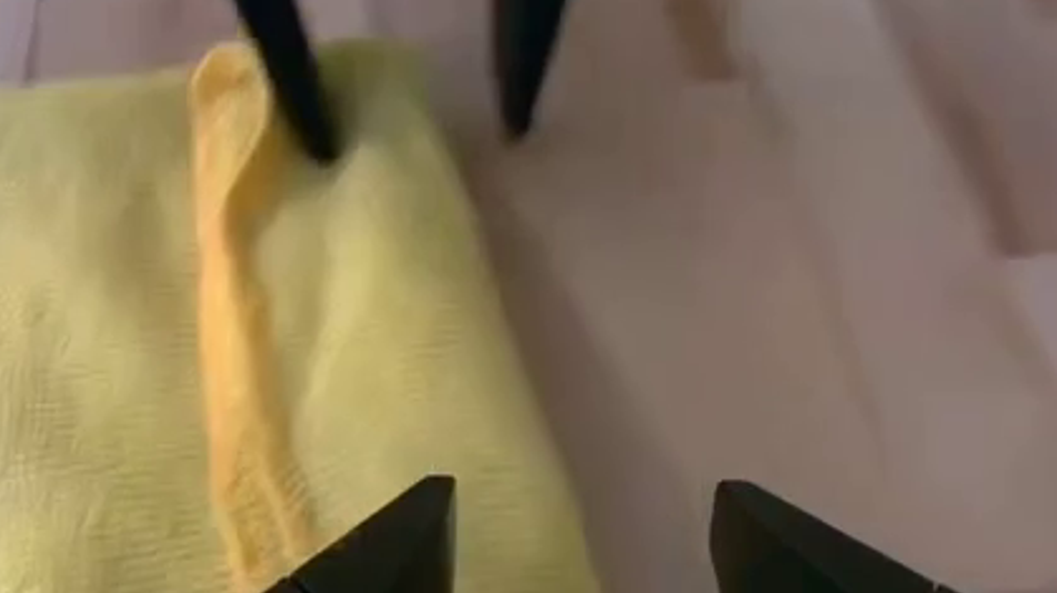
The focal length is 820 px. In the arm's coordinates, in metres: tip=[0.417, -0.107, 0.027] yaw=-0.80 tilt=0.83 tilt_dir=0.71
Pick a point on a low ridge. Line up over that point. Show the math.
Low ridge: at (230, 346)
Going straight down, the gripper lands at: (582, 562)
Error right in the image ~ -0.064 m
Error up in the image ~ 0.042 m
Image right, in the arm's axes = (cos(yaw), sin(yaw)) = (cos(-0.80), sin(-0.80)) = (0.697, -0.717)
Image up, in the arm's axes = (-sin(yaw), cos(yaw)) = (0.717, 0.697)
Move = error right * image right + error up * image up = -0.064 * (0.697, -0.717) + 0.042 * (0.717, 0.697) = (-0.014, 0.075) m
Target = tip + move = (0.417, -0.107) + (-0.014, 0.075) = (0.403, -0.032) m
Length of the move = sqrt((-0.014)**2 + 0.075**2) = 0.076 m
Lined up before moving (within 0.02 m)? 0.076 >= 0.02, so no
